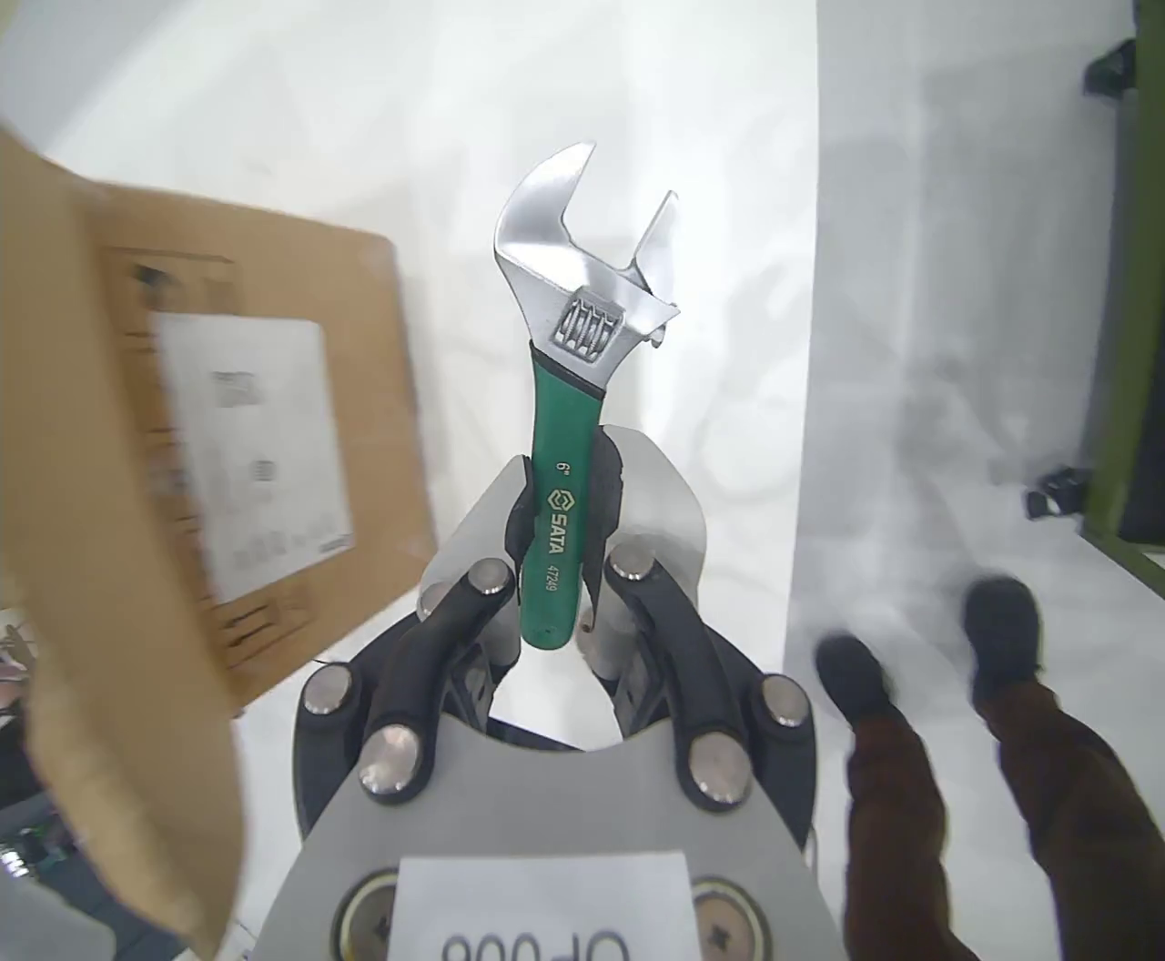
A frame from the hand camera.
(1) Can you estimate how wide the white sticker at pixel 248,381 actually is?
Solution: Roughly 2.7 inches
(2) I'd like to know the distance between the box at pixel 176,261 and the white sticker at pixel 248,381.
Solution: Roughly 2.2 inches
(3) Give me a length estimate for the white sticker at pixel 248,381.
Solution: Roughly 5.0 inches
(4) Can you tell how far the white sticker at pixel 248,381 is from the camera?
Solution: Roughly 7.9 inches
